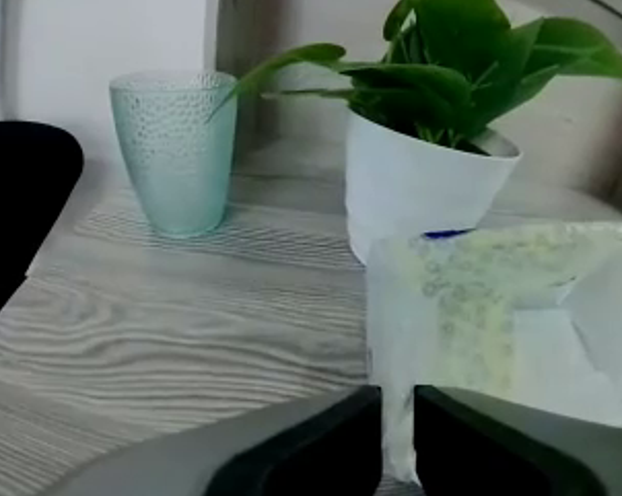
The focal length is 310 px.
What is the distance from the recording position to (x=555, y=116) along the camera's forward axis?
329 mm

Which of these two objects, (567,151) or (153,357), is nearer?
(153,357)

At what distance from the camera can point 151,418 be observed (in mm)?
129

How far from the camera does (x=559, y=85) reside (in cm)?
30.3

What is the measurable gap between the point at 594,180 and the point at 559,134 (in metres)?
0.123

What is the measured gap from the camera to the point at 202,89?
0.156 meters

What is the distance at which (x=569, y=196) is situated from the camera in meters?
0.356

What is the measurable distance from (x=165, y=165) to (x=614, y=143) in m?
0.588

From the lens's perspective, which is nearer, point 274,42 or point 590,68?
point 590,68

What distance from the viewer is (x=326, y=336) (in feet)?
0.541

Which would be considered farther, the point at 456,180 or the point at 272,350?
the point at 272,350

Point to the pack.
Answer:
[546,320]

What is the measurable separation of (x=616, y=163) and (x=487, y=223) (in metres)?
0.349

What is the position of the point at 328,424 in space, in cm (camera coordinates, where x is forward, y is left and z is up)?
(7.6, -0.3, -4.6)

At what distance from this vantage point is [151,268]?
0.198 m

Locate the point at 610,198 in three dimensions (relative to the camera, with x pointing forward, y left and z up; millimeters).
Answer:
(370, -502, 84)

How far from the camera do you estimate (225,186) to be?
22.3cm

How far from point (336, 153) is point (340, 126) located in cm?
4.7

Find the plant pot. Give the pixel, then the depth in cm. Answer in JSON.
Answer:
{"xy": [425, 180], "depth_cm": 14.0}
